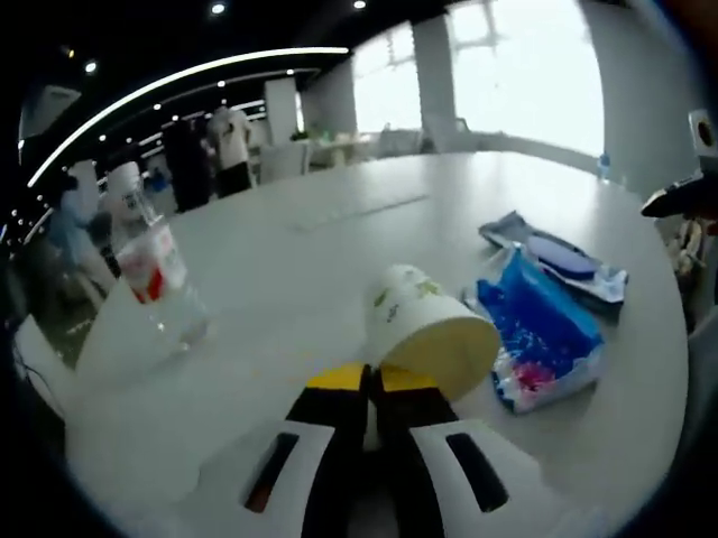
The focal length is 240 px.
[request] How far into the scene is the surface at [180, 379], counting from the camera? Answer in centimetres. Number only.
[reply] 13.9
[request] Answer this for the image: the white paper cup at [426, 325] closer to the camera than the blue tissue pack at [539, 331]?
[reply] Yes
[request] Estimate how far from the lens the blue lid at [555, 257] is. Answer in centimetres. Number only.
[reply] 22.0
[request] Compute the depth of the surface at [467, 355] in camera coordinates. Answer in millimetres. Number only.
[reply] 99
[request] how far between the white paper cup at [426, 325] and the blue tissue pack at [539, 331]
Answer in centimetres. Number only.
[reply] 11.3
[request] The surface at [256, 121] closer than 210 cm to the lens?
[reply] No
